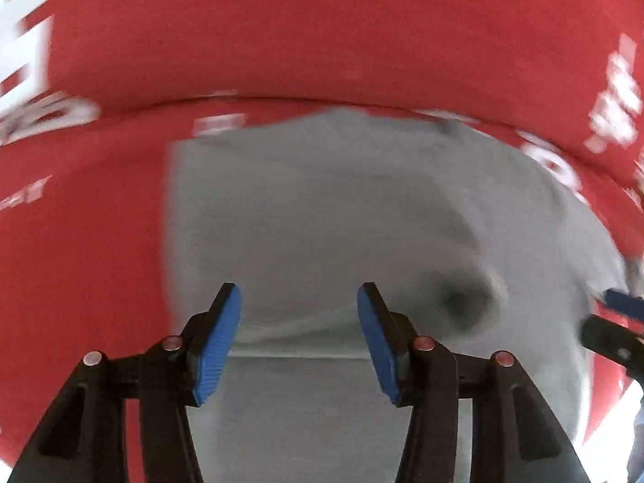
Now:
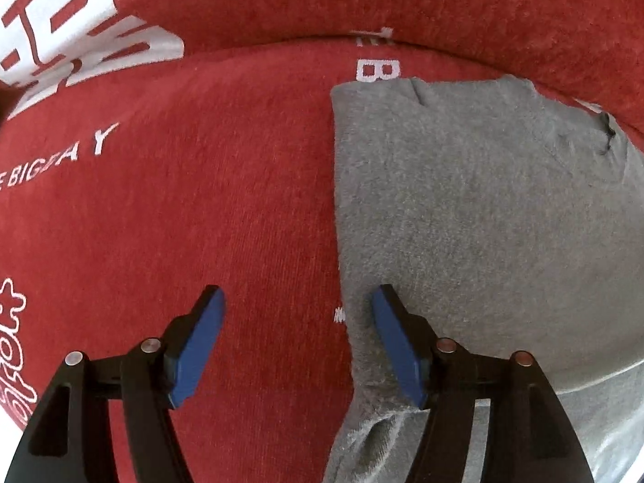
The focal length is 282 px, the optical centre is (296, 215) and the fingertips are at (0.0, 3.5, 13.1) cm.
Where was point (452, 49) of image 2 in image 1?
[283, 95]
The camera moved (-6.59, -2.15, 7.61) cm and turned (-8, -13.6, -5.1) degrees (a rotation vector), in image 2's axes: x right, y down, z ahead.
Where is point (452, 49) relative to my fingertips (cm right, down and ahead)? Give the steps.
Match in image 1: (283, 95)
Lens distortion: too large to triangulate
Estimated depth ≈ 18.4 cm
Right of the camera ≈ 13.3 cm
Down from the camera ≈ -14.3 cm
Offset = (right, down, depth) − fingertips = (13.3, -14.3, 18.4) − (0.0, 3.5, 13.1) = (13.3, -17.8, 5.3) cm
Between the fingers? no
